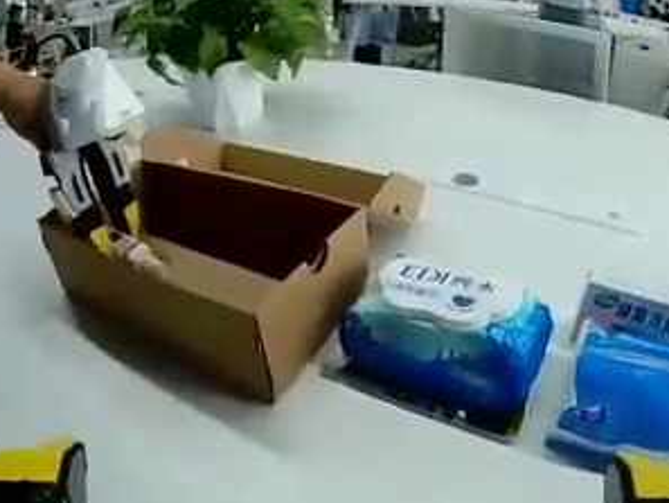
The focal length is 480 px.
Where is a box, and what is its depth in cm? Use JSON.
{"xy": [257, 233], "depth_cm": 46.3}
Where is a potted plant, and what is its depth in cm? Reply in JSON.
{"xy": [221, 30], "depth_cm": 70.9}
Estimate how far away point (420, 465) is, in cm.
28.7
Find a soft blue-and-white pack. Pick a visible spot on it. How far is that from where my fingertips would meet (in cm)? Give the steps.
Where the fingertips would meet: pixel (387, 428), depth ≈ 12.8 cm
Soft blue-and-white pack: pixel (451, 339), depth ≈ 31.1 cm
Forward = object depth − fingertip depth = 31.1 − 12.8 = 18.3 cm
Right of the fingertips ≈ 5.9 cm
Down from the fingertips ≈ 1.6 cm
Total distance = √(forward² + right² + down²) = √(18.3² + 5.9² + 1.6²) = 19.3 cm
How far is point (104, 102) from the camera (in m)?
0.322
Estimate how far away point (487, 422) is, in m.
0.311
